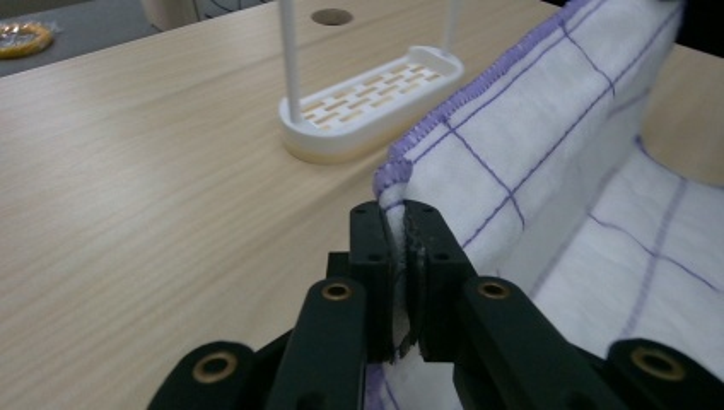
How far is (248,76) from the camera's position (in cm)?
33.2

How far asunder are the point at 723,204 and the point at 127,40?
2.093 meters

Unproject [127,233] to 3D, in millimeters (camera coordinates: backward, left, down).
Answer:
(-211, 135, 16)

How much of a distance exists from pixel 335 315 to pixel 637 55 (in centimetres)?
21.6

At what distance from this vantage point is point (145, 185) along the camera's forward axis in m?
0.237

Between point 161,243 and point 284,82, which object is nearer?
point 161,243

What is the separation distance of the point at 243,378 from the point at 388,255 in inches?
1.51

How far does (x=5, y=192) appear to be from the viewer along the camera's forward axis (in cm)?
22.8

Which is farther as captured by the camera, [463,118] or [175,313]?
[175,313]

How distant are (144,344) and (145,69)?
267mm

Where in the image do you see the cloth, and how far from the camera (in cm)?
[489,161], 13.3 cm

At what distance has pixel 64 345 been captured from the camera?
0.168 m

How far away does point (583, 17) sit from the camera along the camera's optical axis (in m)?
0.184

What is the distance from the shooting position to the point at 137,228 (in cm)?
21.4

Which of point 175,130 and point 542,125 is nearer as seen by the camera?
point 542,125

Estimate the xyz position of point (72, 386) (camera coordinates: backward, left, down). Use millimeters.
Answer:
(-157, 123, 77)

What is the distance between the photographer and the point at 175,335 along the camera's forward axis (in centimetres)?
17.4

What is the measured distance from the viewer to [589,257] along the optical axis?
0.215 metres
